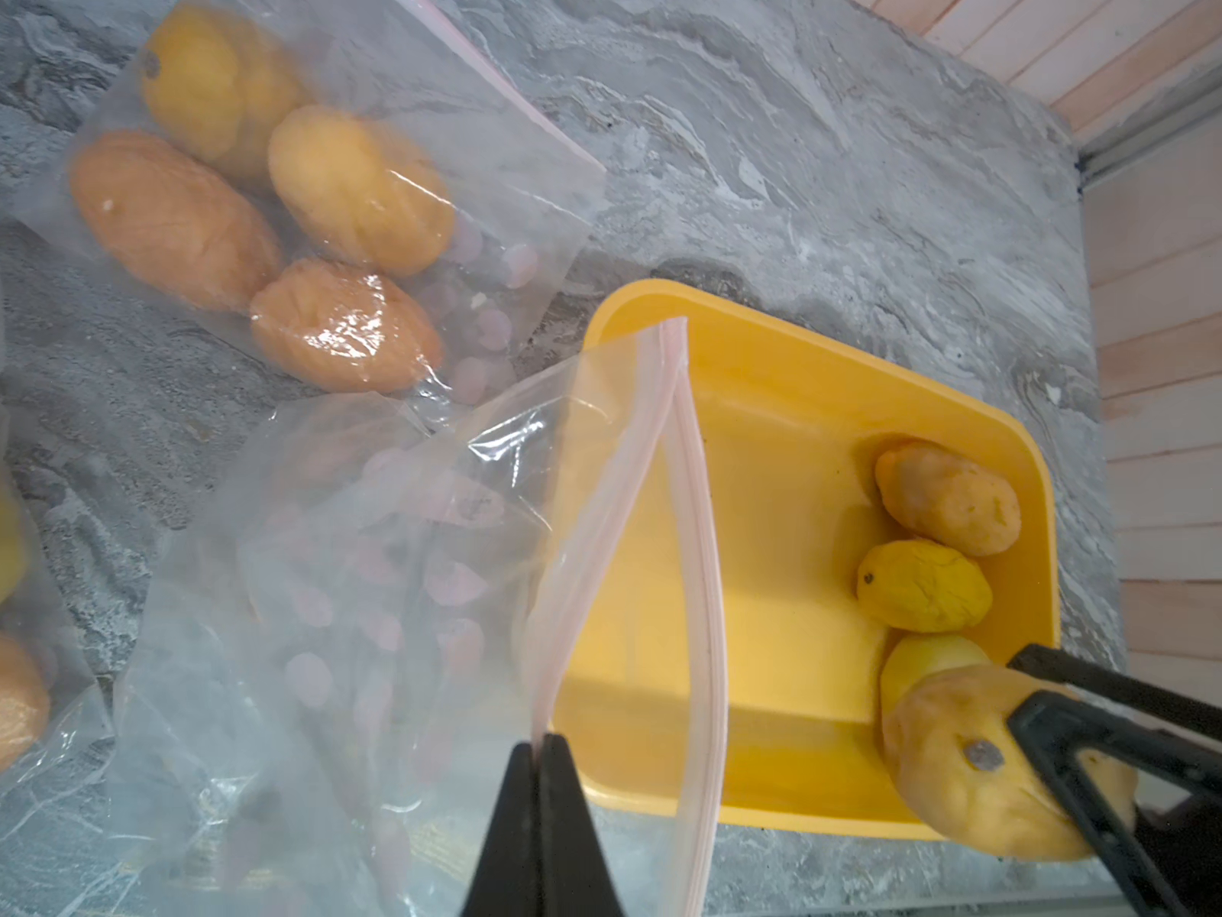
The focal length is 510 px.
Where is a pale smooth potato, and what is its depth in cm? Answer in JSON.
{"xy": [168, 218], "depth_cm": 22.1}
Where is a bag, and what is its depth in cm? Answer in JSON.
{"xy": [311, 170], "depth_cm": 22.0}
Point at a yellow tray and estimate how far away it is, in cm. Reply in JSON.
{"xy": [805, 406], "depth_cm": 36.3}
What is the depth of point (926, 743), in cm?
17.8
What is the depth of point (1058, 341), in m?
0.492
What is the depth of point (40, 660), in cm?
22.1
